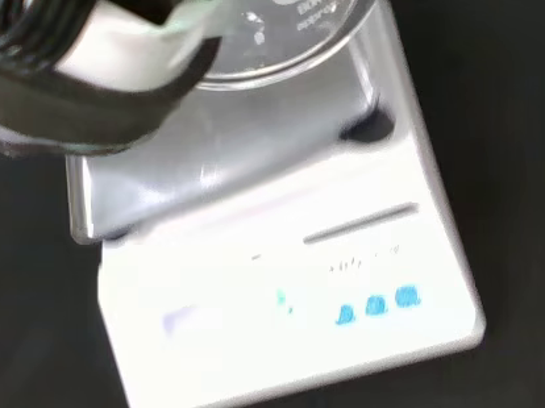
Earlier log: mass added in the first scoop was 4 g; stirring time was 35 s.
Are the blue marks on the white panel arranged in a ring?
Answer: No, they are arranged in a row.
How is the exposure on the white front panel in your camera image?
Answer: The panel is overexposed, so much of its detail is washed out.
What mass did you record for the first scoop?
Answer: 4 g
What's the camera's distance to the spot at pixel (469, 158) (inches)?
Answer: 17.6
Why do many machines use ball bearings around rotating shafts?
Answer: Ball bearings reduce friction by letting the surfaces roll instead of slide.
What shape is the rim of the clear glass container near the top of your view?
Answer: Round
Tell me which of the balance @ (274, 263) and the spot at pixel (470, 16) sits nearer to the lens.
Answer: balance @ (274, 263)
